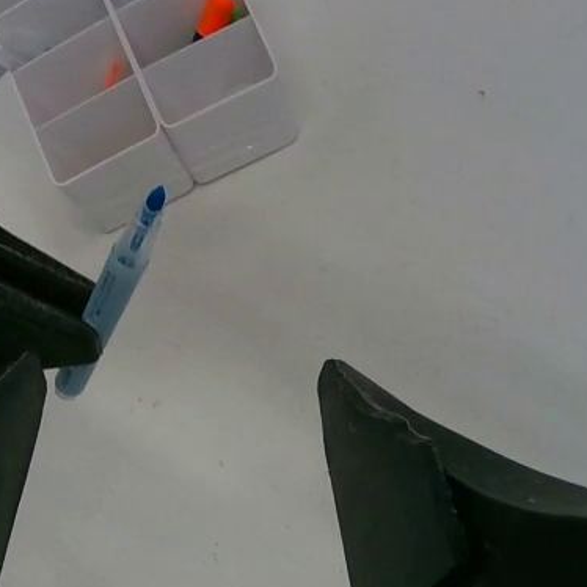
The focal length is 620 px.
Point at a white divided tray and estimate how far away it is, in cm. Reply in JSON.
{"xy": [207, 101], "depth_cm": 49.3}
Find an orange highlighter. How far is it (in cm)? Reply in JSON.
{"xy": [217, 14], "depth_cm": 46.4}
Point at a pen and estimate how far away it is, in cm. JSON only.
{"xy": [120, 277], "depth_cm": 17.3}
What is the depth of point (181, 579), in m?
0.367
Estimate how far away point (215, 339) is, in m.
0.438
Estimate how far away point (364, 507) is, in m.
0.110
